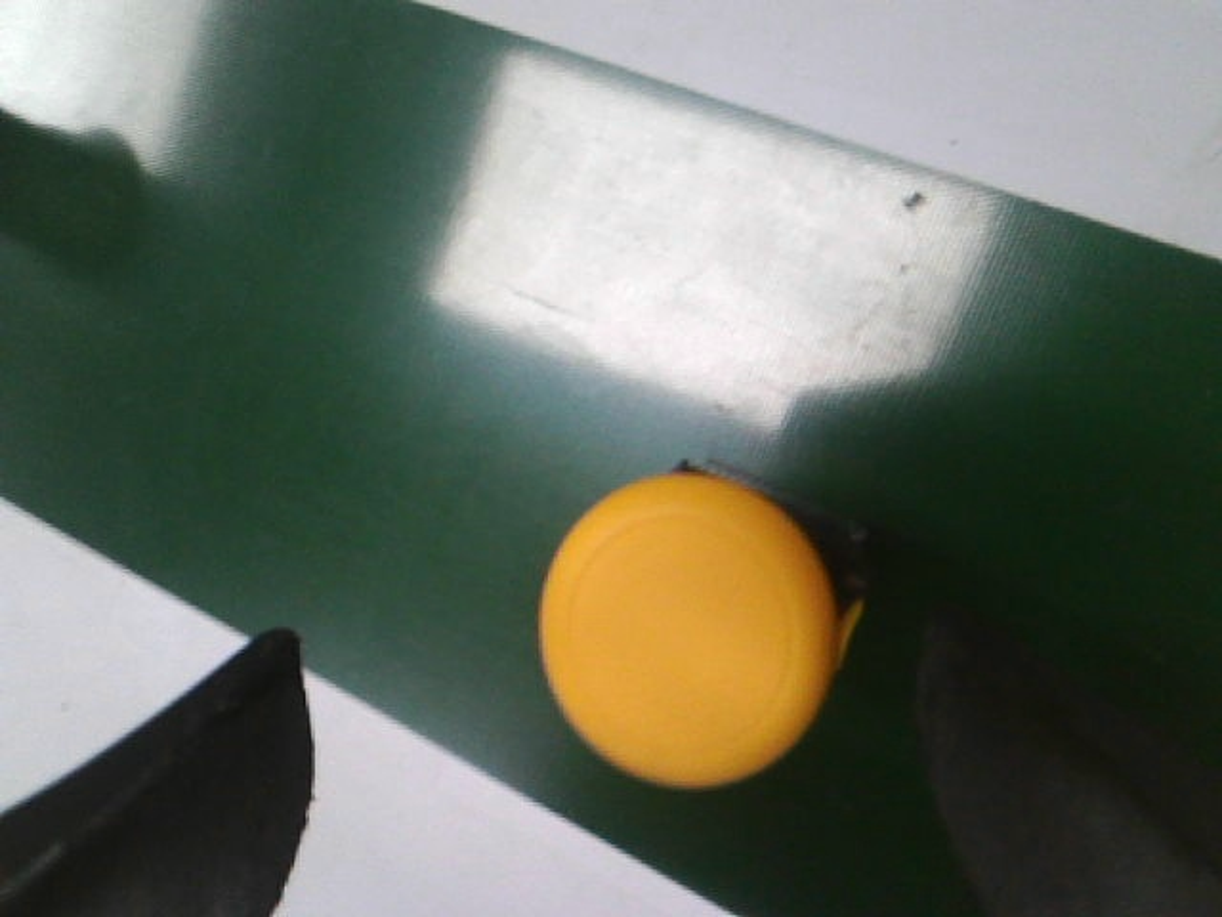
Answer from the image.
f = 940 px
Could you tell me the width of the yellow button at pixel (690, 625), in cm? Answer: Approximately 3.8 cm.
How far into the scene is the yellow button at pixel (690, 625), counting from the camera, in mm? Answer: Approximately 119 mm.
